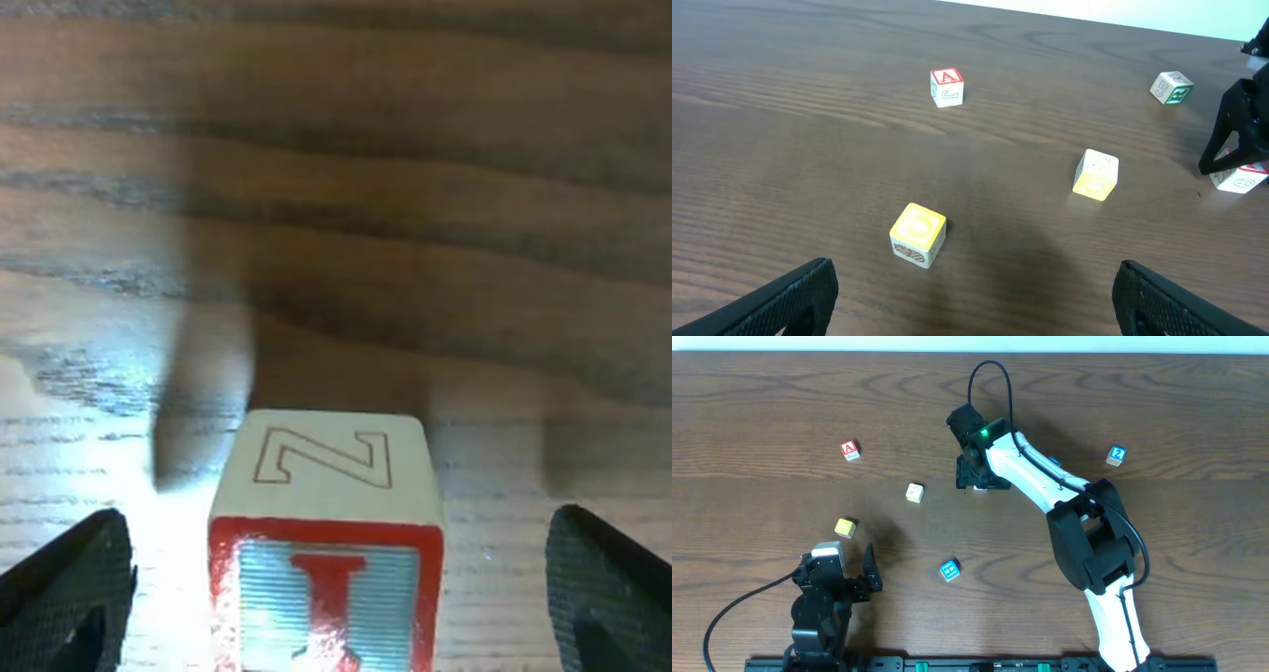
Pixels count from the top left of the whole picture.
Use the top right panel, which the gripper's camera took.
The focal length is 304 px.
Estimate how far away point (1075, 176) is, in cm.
28.5
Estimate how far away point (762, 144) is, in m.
0.28
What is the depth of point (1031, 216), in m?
0.26
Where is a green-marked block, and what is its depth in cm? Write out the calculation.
Pixel: (1172, 88)
Edge pixels: (1157, 77), (1184, 98)
Size in pixels = √((1184 - 1157)² + (98 - 77)²) = 34 px
Actual size ≈ 4.2 cm
Distance = focal length × actual size / size in pixels = 304 × 4.2 / 34 = 37.6 cm
